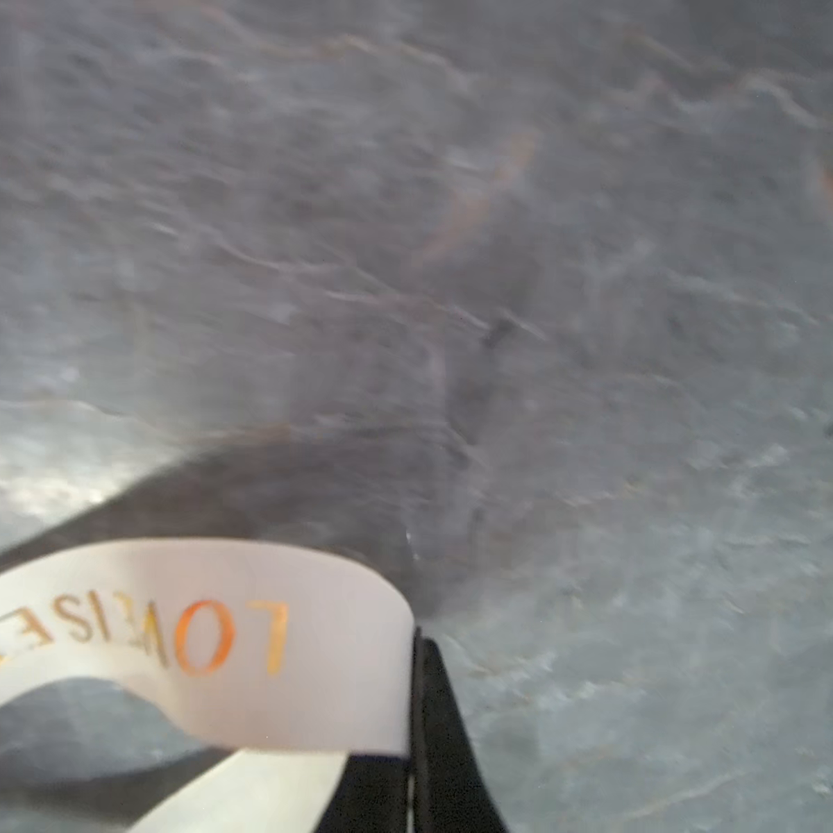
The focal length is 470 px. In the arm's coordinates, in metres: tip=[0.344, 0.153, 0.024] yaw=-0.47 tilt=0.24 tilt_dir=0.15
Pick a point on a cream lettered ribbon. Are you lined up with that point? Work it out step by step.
Cream lettered ribbon: at (199, 623)
Going straight down, the gripper lands at: (394, 629)
Error right in the image: about -0.039 m
Error up in the image: about 0.010 m
Image right, in the arm's axes = (cos(yaw), sin(yaw)) = (cos(-0.47), sin(-0.47)) = (0.892, -0.453)
Image up, in the arm's axes = (-sin(yaw), cos(yaw)) = (0.453, 0.892)
Move = error right * image right + error up * image up = -0.039 * (0.892, -0.453) + 0.010 * (0.453, 0.892) = (-0.030, 0.027) m
New position = tip + move = (0.344, 0.153) + (-0.030, 0.027) = (0.314, 0.180) m
Distance to move = sqrt((-0.030)^2 + 0.027^2) = 0.040 m
Lined up (within 0.02 m)? 0.040 >= 0.02, so no
